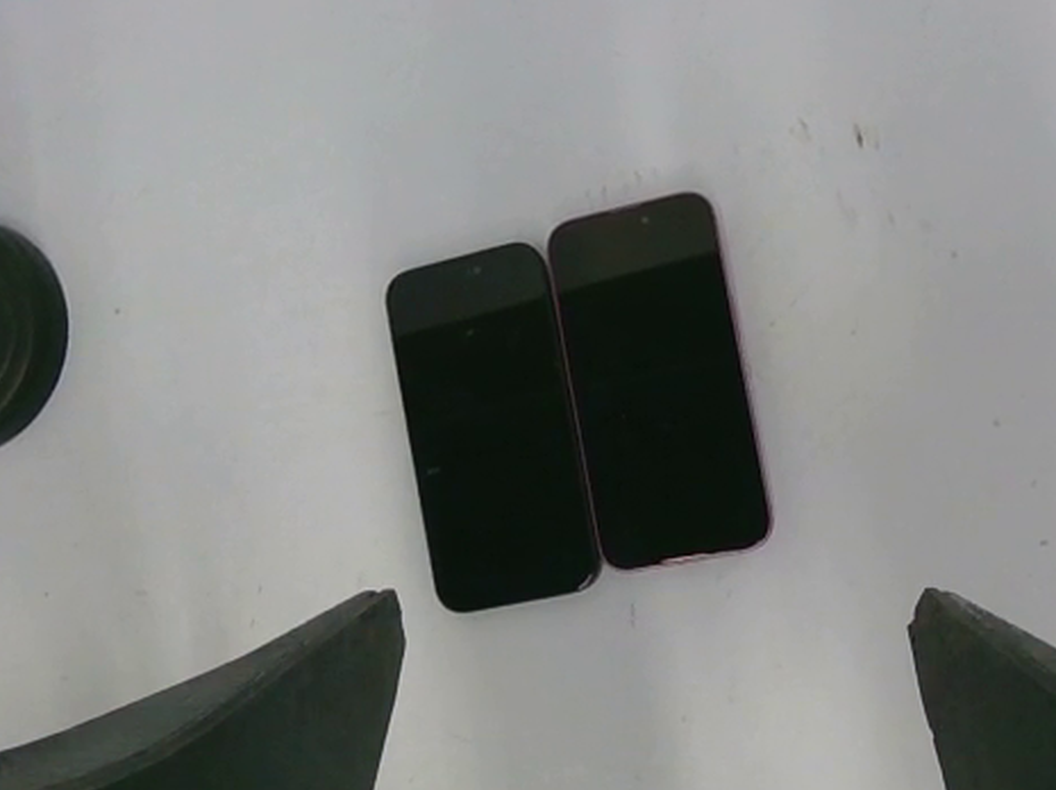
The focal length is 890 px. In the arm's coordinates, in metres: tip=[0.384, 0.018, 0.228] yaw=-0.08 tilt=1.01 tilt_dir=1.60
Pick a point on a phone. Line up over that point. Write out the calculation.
Phone: at (659, 387)
Going straight down, the gripper lands at: (752, 608)
Gap right in the picture ≈ -0.035 m
Gap up in the picture ≈ 0.088 m
Picture right, in the arm's axes = (cos(yaw), sin(yaw)) = (cos(-0.08), sin(-0.08)) = (0.997, -0.080)
Picture up, in the arm's axes = (-sin(yaw), cos(yaw)) = (0.080, 0.997)
Move = gap right × picture right + gap up × picture up = -0.035 × (0.997, -0.080) + 0.088 × (0.080, 0.997) = (-0.028, 0.091) m
Target = tip + move = (0.384, 0.018) + (-0.028, 0.091) = (0.356, 0.109) m
Length of the move = √((-0.028)² + 0.091²) = 0.095 m
Lined up already (within 0.02 m)? 0.095 ≥ 0.02, so no
